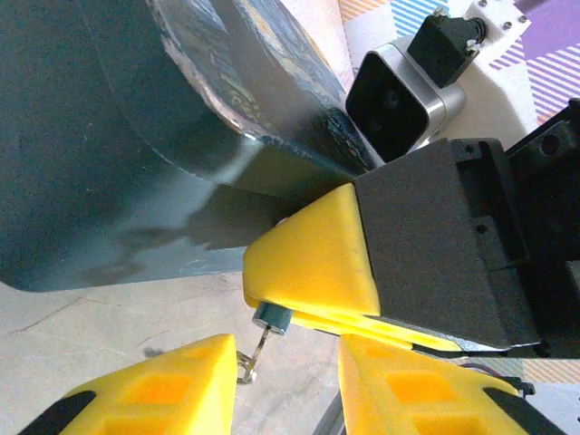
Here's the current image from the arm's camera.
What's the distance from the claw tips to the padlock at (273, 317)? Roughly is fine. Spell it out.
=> Twelve millimetres.
